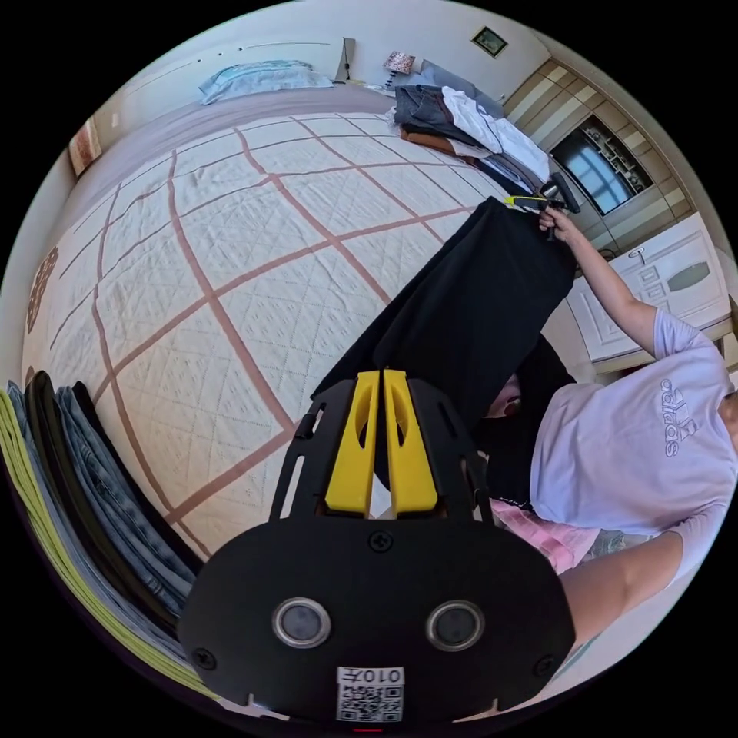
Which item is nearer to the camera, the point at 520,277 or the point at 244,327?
the point at 244,327

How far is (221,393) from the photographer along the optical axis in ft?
0.739

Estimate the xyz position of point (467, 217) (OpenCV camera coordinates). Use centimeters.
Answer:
(25.4, -41.7, 44.4)

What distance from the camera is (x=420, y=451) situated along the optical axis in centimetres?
7.7

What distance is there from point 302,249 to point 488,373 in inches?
14.99

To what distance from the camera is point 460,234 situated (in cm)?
39.6

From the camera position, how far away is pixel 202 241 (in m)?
0.246

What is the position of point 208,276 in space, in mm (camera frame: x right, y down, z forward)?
(-238, -147, 245)

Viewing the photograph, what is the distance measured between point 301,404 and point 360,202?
0.397 meters

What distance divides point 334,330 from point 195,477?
0.262 m

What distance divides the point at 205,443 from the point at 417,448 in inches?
10.10

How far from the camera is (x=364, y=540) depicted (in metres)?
0.047

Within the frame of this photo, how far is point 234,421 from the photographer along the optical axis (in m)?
0.223

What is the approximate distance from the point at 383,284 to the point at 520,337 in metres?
0.333

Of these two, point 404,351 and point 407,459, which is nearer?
point 407,459

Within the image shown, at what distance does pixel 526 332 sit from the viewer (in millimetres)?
427

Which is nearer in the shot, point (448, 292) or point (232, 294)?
point (232, 294)

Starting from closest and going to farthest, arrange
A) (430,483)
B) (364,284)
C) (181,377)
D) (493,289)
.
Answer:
(430,483) < (181,377) < (364,284) < (493,289)

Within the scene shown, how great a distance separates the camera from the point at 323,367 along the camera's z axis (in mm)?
268

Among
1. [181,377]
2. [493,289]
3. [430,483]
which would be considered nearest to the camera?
[430,483]

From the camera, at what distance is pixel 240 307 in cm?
25.3

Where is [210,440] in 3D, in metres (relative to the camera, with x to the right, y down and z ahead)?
(-0.191, 0.077, 0.209)

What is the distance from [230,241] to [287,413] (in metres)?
0.288
